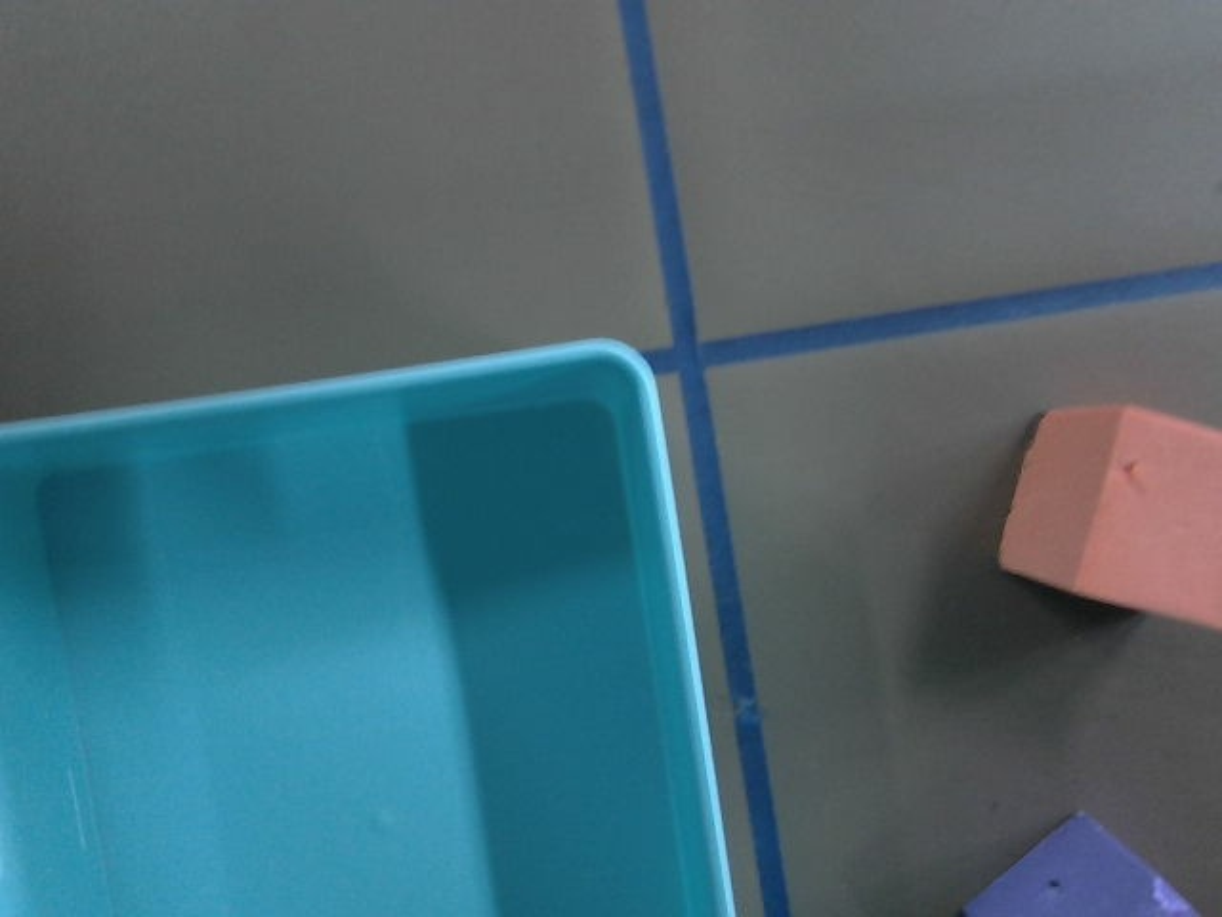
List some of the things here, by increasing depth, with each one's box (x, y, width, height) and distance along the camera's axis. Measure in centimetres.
pink block: [1001, 405, 221, 224]; 27.8 cm
teal plastic bin: [0, 342, 733, 575]; 33.7 cm

